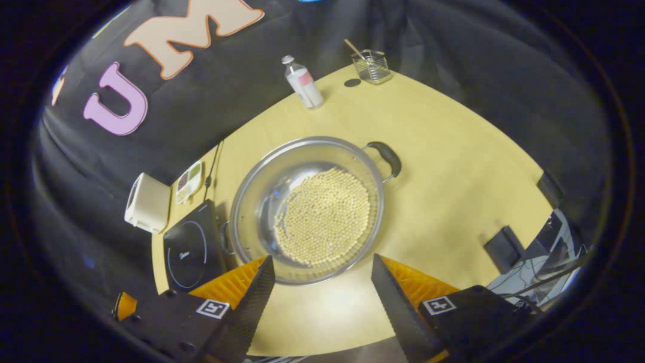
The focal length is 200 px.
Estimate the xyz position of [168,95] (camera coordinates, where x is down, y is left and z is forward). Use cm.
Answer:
(-31.4, 49.8, 40.7)

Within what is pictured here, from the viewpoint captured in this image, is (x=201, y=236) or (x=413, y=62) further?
(x=413, y=62)

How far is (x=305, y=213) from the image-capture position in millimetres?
359

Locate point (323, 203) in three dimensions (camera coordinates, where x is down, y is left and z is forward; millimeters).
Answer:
(45, -1, 353)

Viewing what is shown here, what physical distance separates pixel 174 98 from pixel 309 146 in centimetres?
52.0

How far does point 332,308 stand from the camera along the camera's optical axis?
0.252m

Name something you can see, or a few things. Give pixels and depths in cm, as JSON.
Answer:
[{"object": "pot", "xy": [308, 211], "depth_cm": 35.8}]

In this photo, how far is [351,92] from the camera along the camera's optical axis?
51.5 centimetres

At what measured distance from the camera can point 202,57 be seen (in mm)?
373

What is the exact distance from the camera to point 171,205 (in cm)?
60.5

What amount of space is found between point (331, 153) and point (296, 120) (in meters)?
0.258

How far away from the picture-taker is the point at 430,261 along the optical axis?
0.233 metres

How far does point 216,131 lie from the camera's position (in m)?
0.617

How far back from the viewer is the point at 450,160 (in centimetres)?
29.7

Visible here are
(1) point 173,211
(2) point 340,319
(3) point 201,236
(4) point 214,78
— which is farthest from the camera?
(1) point 173,211

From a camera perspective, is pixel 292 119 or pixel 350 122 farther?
pixel 292 119

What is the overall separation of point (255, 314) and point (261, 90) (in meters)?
0.684

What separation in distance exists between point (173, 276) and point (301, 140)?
532 mm
